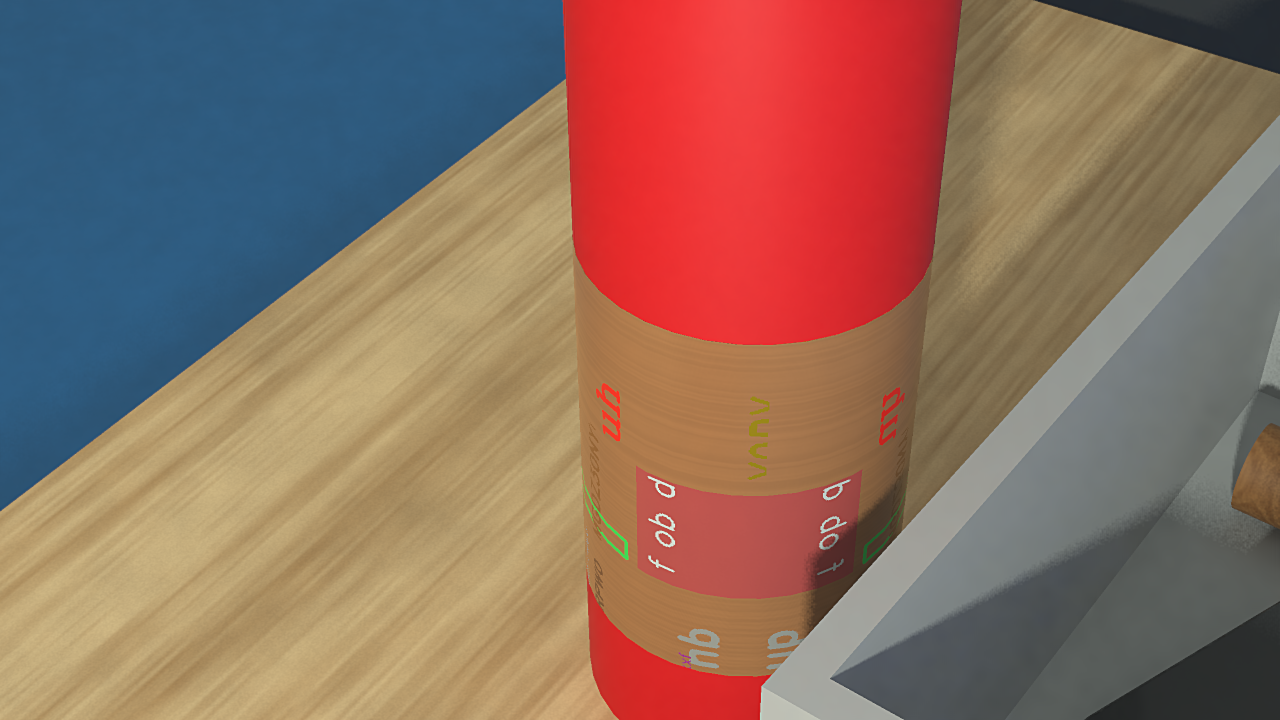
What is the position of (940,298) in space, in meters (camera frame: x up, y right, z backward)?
(0.022, 0.109, -0.684)

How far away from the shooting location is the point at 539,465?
61.9cm

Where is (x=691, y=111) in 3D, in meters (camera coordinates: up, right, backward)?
(0.051, 0.011, -0.388)

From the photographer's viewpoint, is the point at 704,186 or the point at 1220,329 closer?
the point at 704,186

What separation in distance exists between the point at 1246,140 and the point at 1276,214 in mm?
214

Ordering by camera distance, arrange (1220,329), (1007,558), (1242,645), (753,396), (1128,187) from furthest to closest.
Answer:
(1128,187), (1220,329), (1242,645), (1007,558), (753,396)

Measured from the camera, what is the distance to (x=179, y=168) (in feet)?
6.29

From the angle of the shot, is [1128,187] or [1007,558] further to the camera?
[1128,187]

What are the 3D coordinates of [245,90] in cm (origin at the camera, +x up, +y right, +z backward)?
(29.1, -42.6, -202.9)

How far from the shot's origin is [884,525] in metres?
0.49

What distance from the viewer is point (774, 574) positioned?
0.47 meters

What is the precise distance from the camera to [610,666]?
52.8 cm

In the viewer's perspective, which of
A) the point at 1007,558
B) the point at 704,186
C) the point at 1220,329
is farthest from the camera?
the point at 1220,329

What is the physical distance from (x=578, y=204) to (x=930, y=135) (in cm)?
8.3

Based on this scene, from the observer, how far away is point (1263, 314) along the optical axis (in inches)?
23.57

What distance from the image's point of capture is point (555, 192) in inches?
29.01

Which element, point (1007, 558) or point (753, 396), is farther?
point (1007, 558)

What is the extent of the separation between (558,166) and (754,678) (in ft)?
1.00

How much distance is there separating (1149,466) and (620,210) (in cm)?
21.7

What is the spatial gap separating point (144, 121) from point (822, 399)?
1.67 meters

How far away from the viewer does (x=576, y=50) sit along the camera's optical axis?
406 millimetres

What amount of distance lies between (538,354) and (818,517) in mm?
217

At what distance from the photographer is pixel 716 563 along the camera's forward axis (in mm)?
472
